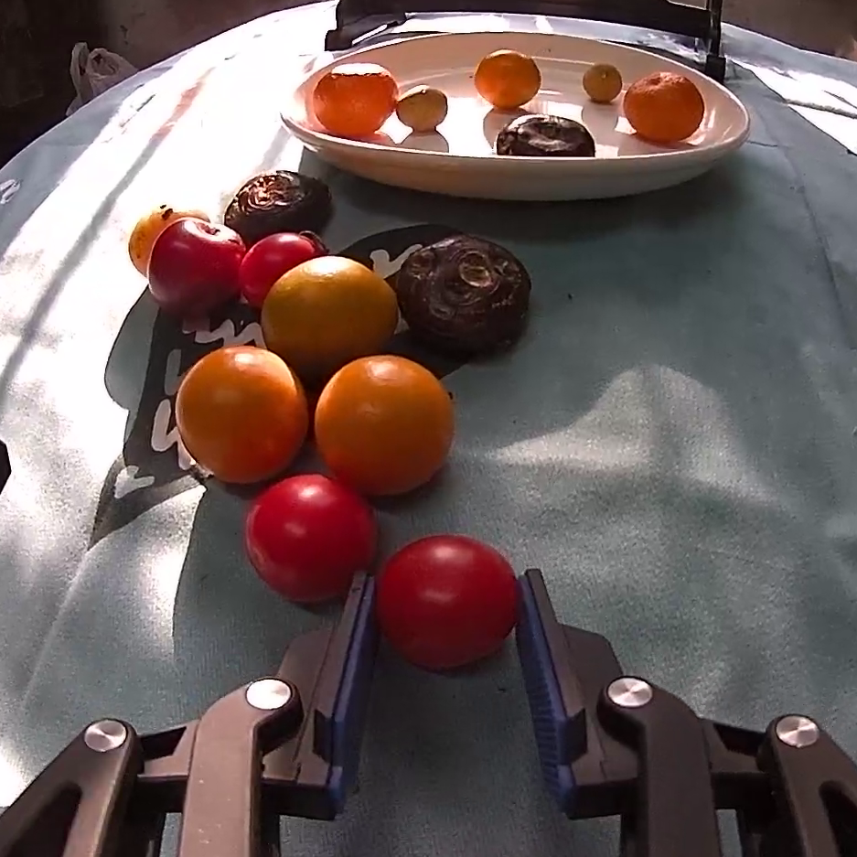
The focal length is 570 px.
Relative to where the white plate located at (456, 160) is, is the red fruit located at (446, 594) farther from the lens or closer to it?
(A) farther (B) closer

(B) closer

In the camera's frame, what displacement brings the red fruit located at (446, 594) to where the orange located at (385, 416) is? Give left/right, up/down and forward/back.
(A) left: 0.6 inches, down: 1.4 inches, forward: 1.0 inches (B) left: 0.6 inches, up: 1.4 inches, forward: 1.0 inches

(B) left: 0.6 inches, up: 1.4 inches, forward: 1.0 inches

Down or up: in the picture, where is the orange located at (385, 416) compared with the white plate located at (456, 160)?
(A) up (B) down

(B) down

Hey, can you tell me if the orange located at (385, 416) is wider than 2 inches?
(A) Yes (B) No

(B) No

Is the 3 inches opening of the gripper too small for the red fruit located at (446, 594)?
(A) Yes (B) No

(B) No

